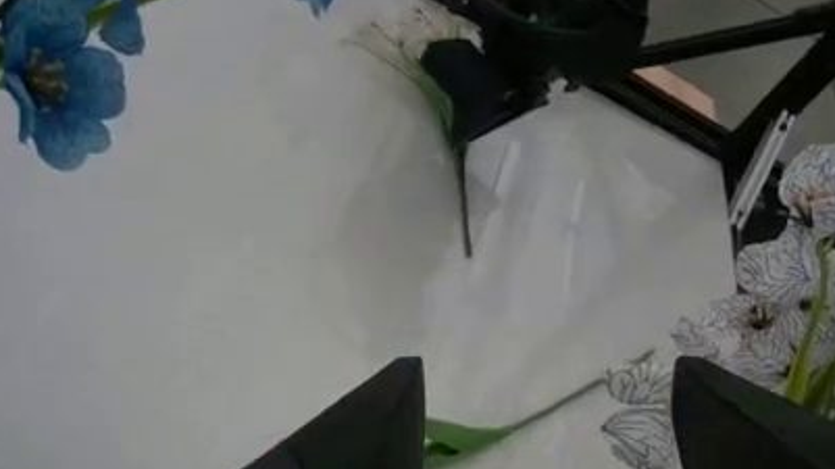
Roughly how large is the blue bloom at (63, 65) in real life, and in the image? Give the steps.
Actual size ≈ 3.4 cm
Endpoints: (61, 1), (68, 170)
Apparent size = √((68 − 61)² + (170 − 1)²) = 169 px
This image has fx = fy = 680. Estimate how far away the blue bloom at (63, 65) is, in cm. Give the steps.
Distance = focal length × actual size ÷ apparent size = 680 × 3.4 ÷ 169 = 13.7 cm
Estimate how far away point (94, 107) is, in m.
0.137
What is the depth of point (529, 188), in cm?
64.7
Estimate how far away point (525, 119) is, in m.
0.718
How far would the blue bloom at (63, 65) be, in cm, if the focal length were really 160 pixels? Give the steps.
Distance = focal length × actual size ÷ apparent size = 160 × 3.4 ÷ 169 = 3.2 cm
